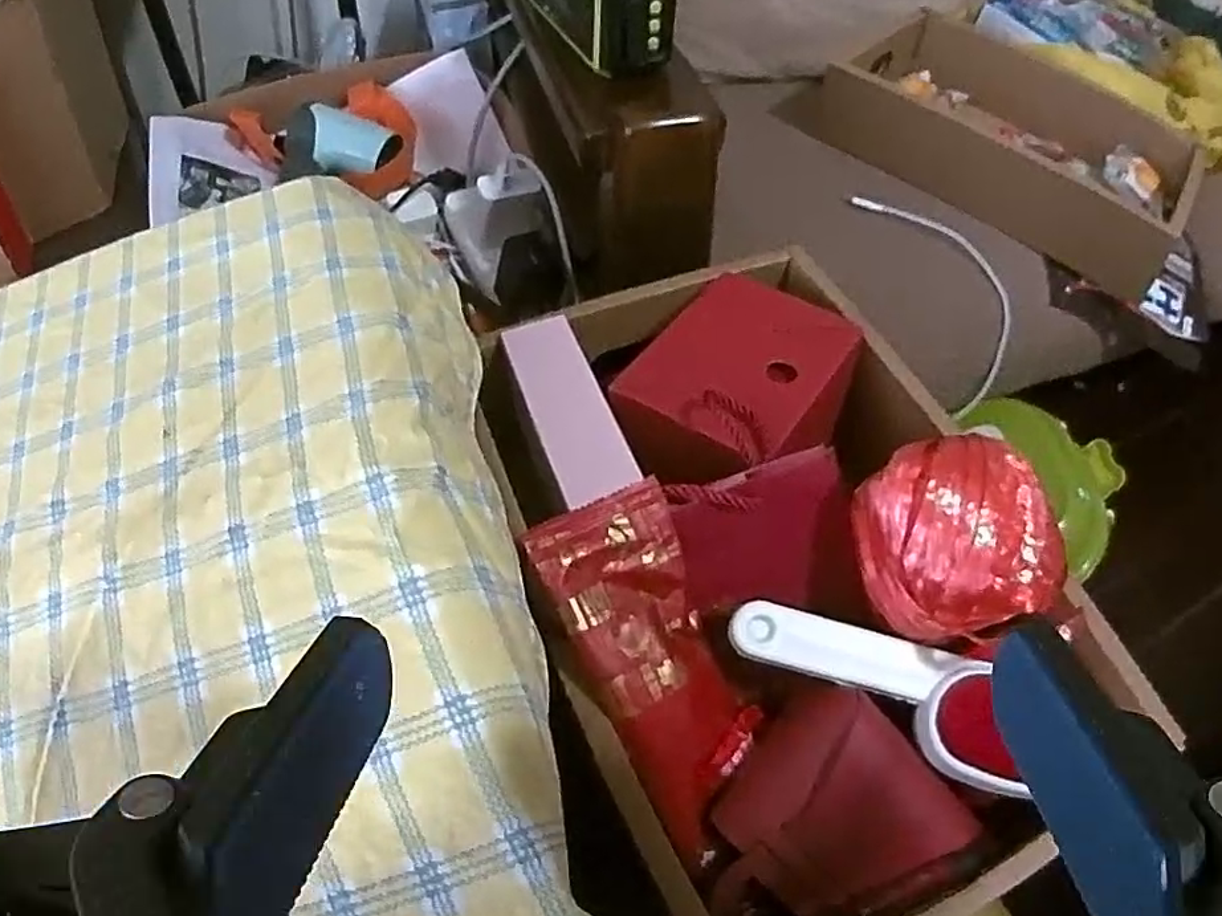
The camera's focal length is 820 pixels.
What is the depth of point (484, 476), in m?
0.345
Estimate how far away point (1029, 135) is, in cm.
83.7
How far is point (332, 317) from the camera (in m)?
0.351
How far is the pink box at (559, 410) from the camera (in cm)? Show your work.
True size ≈ 4.5 cm
Endpoints: (526, 426), (602, 392)
Size in pixels = √((602 - 526)² + (426 - 392)²) = 83 px
Depth = focal length · true size / size in pixels = 820 · 4.5 / 83 = 44.5 cm
